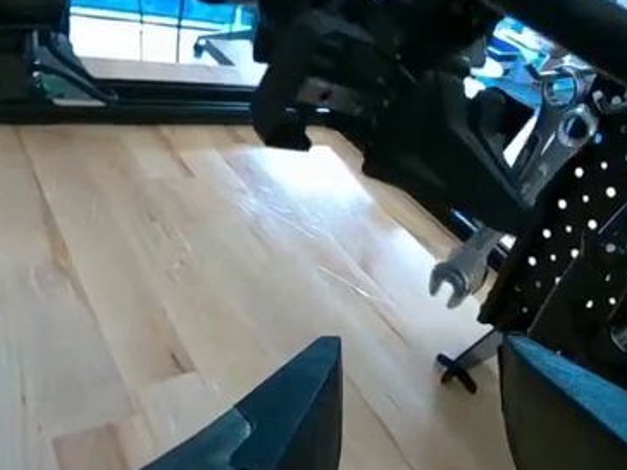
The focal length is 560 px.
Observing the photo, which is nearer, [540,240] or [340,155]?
[540,240]

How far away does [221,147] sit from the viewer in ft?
2.042

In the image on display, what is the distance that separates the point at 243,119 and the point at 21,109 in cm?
22.9

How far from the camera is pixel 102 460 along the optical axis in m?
0.293

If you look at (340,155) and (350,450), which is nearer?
(350,450)

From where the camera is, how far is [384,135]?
10.11 inches

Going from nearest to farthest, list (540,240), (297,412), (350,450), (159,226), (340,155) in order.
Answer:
(297,412) → (350,450) → (540,240) → (159,226) → (340,155)

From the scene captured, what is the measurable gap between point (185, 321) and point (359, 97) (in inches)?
8.57

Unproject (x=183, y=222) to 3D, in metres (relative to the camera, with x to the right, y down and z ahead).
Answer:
(-0.108, -0.010, 0.486)

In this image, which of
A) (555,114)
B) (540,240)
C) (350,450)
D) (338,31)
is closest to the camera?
(338,31)

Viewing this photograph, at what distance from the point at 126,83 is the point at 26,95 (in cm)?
12.0

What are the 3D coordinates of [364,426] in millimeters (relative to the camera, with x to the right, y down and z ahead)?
(33, 122, 347)

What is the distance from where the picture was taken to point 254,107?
231mm

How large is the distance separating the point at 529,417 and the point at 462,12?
22.2 cm

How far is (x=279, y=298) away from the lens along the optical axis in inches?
17.01

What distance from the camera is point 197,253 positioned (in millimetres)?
456

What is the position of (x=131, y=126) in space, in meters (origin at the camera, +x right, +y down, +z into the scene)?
(-0.187, -0.112, 0.609)

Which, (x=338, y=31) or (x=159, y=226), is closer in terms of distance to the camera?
(x=338, y=31)

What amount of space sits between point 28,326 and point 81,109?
0.293 metres

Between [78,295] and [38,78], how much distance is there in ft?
0.935

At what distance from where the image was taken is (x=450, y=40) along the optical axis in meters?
0.263

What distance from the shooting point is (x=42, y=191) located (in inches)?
18.78

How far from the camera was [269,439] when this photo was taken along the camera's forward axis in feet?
0.215
